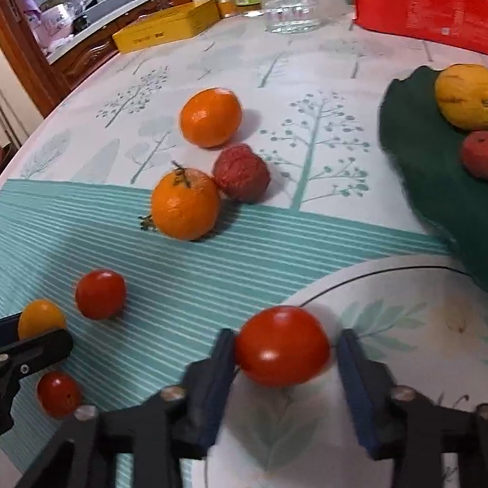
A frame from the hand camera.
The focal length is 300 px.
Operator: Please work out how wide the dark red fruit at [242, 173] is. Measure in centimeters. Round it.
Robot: 3
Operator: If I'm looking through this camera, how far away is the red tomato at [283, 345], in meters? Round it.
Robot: 0.11
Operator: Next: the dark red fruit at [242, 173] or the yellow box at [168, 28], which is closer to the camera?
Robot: dark red fruit
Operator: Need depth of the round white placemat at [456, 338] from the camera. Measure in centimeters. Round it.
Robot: 12
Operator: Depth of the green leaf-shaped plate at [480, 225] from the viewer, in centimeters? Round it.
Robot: 14
